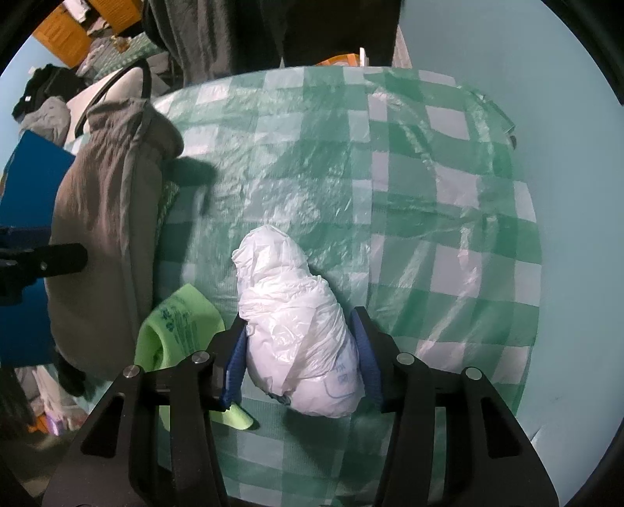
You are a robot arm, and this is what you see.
Prompt: In this picture, how far from the camera is the point at (x=123, y=143)? Answer in a sentence.
Response: Measured from the camera, the point at (x=123, y=143) is 5.0in away.

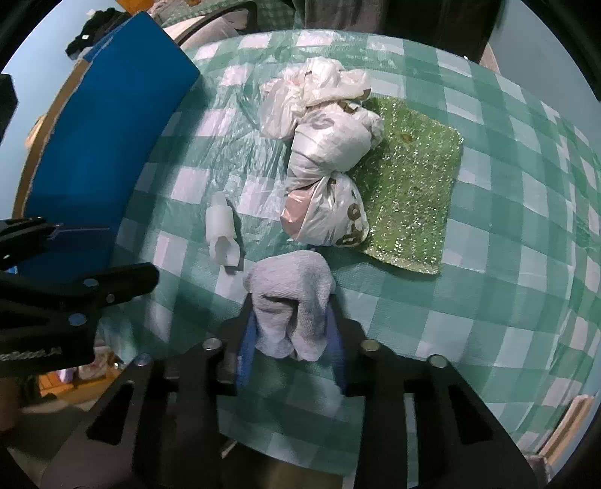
Prompt: In this picture, how far from the camera is the point at (x=261, y=393)? Answer in a sentence.
Response: Measured from the camera, the point at (x=261, y=393) is 5.4in away.

